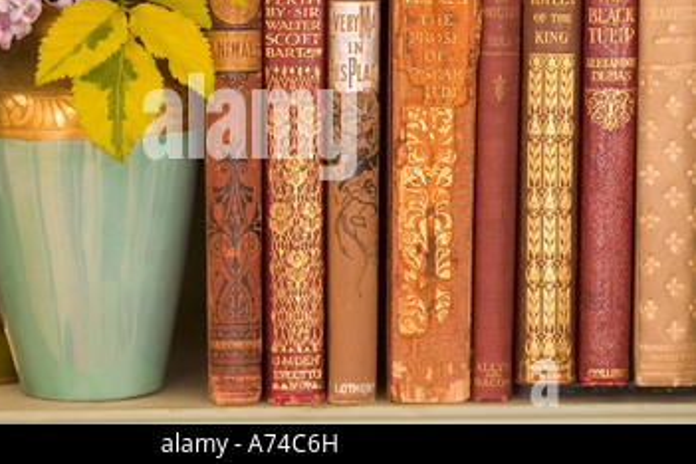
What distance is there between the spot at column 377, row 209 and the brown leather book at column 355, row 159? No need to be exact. It's about 22 mm.
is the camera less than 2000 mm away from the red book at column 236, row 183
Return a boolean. true
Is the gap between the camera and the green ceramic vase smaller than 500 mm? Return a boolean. false
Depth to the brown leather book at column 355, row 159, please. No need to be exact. Depth: 874 mm.
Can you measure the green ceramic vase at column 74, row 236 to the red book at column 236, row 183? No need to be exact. I get 67 mm.
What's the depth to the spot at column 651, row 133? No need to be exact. The camera is 872 mm from the spot at column 651, row 133.
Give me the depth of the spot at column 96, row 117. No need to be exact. 846 mm.
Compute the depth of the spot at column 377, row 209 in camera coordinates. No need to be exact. Close to 879 mm.
